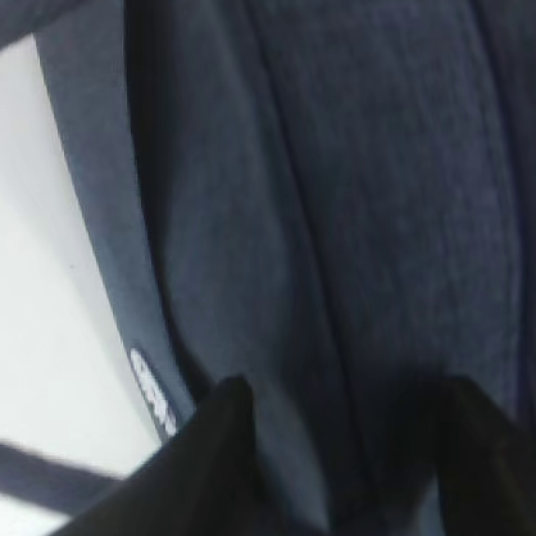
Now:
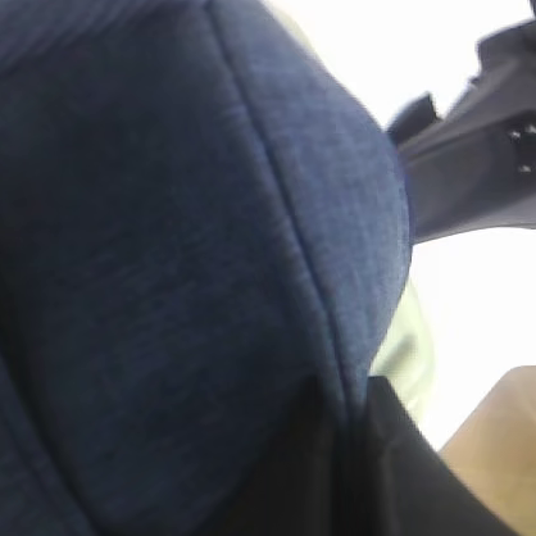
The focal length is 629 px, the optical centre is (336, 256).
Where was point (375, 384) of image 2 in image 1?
on the gripper
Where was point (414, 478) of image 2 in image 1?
on the gripper
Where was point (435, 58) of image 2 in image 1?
out of view
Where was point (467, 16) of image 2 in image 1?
out of view
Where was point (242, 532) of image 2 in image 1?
on the gripper
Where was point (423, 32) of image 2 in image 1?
out of view
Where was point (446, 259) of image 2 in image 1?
out of view
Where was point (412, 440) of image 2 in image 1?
on the gripper
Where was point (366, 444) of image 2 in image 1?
on the gripper
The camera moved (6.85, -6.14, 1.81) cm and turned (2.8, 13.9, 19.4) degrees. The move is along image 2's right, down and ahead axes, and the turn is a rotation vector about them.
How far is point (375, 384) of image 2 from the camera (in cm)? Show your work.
Match in image 1: it moves with the camera, so can't triangulate
Depth by eye ≈ 11.2 cm
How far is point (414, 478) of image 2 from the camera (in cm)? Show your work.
Match in image 1: it moves with the camera, so can't triangulate
Depth by eye ≈ 8.2 cm
